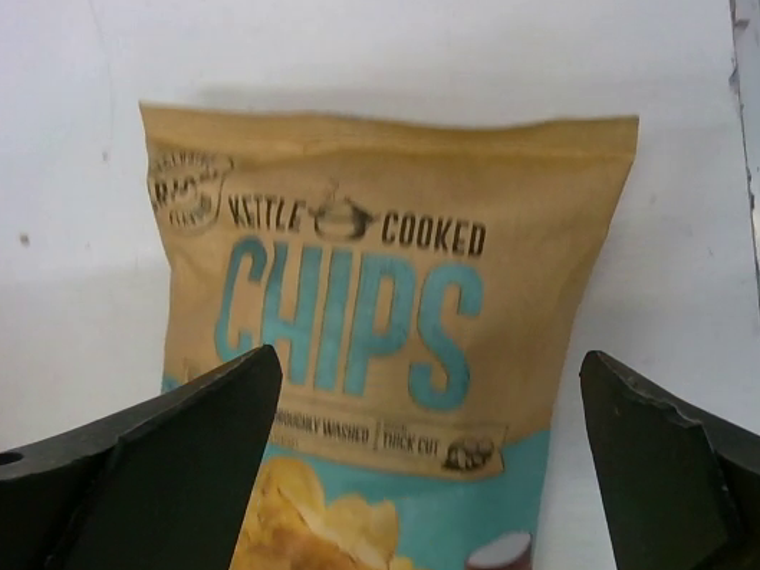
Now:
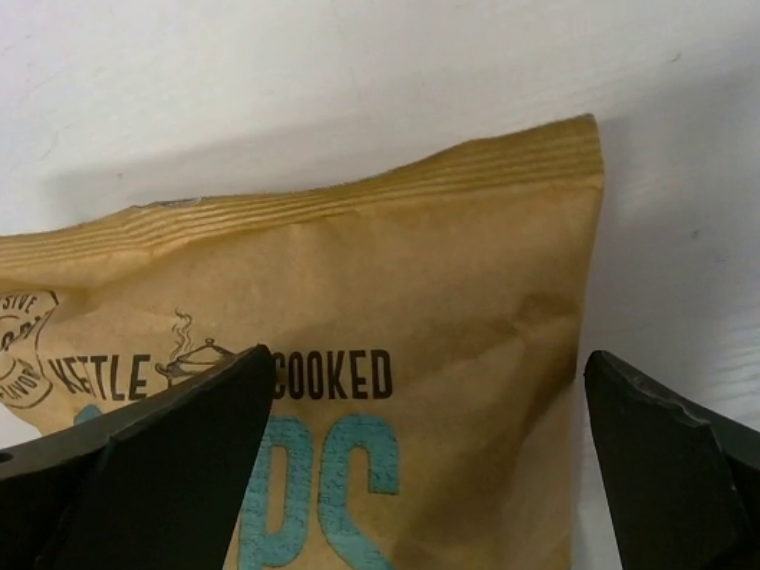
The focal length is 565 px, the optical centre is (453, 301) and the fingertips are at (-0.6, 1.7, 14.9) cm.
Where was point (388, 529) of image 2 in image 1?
[468, 339]
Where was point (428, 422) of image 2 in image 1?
[504, 277]
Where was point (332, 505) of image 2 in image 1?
[428, 319]
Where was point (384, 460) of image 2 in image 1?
[471, 294]
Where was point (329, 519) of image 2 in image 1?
[425, 327]
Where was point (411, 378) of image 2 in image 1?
[496, 248]
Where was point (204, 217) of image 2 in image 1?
[356, 132]
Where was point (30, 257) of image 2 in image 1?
[211, 134]
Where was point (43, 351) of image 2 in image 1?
[227, 189]
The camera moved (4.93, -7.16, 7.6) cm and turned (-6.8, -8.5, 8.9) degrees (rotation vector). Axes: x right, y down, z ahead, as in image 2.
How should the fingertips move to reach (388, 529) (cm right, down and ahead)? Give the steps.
Same point in image 1: (468, 339)
Lens distortion: small
Without the rotation = (468, 339) rotated by (6.8, 8.5, -8.9) degrees = (553, 263)
Shift in y = 263 − 529 = -266 px
Pixels from centre = 263 − 301 = -38 px
Depth = (focal length × move down − pixels from centre × move ahead) ÷ shift = (565 × (-7.16) − (-38) × 7.6) ÷ (-266) = (-4045.4 − (-288.8)) ÷ (-266) = -3756.6 ÷ (-266) = 14.1 cm
Right of the camera = (x − centre x) × depth ÷ focal length = (388 − 453) × 14.1 ÷ 565 = -1.6 cm
Down from the camera = (y − centre y) × depth ÷ focal length = (529 − 301) × 14.1 ÷ 565 = 5.7 cm
From the fingertips = (right, down, depth) − fingertips = (-1.6, 5.7, 14.1) − (-0.6, 1.7, 14.9) = (-1.0, 4.0, -0.8) cm
Would closing now pinch that exact spot? no
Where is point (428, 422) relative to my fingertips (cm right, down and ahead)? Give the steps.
Same point in image 1: (504, 277)
Lens distortion: small
Without the rotation = (504, 277) rotated by (6.8, 8.5, -8.9) degrees = (581, 193)
Shift in y = 193 − 422 = -229 px
Pixels from centre = 193 − 301 = -108 px
Depth = (focal length × move down − pixels from centre × move ahead) ÷ shift = (565 × (-7.16) − (-108) × 7.6) ÷ (-229) = (-4045.4 − (-820.8)) ÷ (-229) = -3224.6 ÷ (-229) = 14.1 cm
Right of the camera = (x − centre x) × depth ÷ focal length = (428 − 453) × 14.1 ÷ 565 = -0.6 cm
Down from the camera = (y − centre y) × depth ÷ focal length = (422 − 301) × 14.1 ÷ 565 = 3.0 cm
From the fingertips = (right, down, depth) − fingertips = (-0.6, 3.0, 14.1) − (-0.6, 1.7, 14.9) = (0.0, 1.3, -0.8) cm
Would closing now pinch that exact spot? yes
